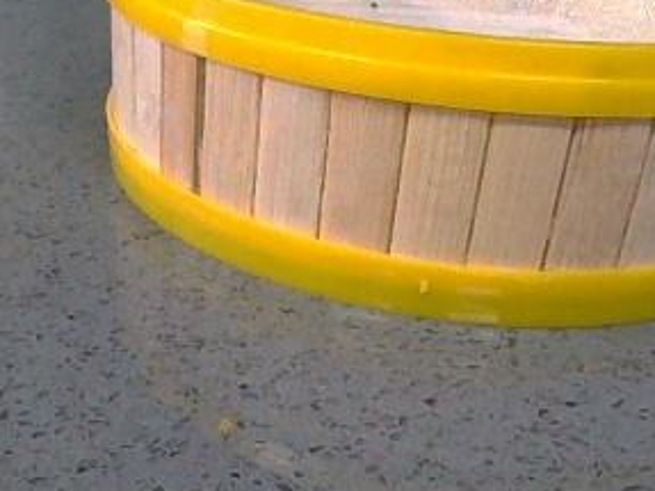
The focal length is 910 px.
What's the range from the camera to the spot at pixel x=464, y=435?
19 cm

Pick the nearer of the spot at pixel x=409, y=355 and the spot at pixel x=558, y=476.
The spot at pixel x=558, y=476

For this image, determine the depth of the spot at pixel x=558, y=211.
21 cm

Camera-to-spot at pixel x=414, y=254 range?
22 cm

